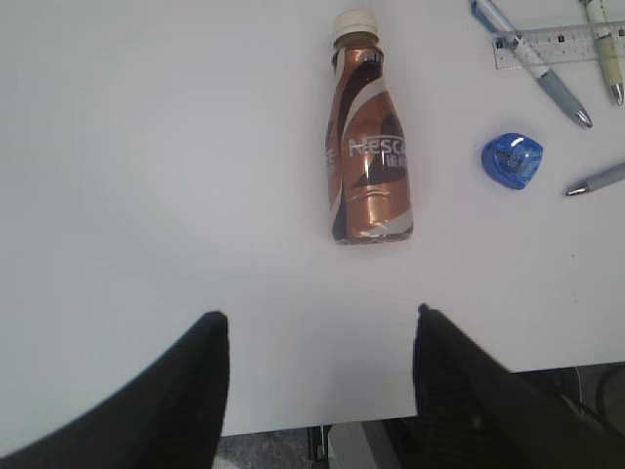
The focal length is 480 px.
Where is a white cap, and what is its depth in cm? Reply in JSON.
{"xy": [358, 20], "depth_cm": 34.0}
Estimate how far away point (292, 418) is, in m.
0.362
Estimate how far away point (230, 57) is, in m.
0.377
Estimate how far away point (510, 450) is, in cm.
6.7
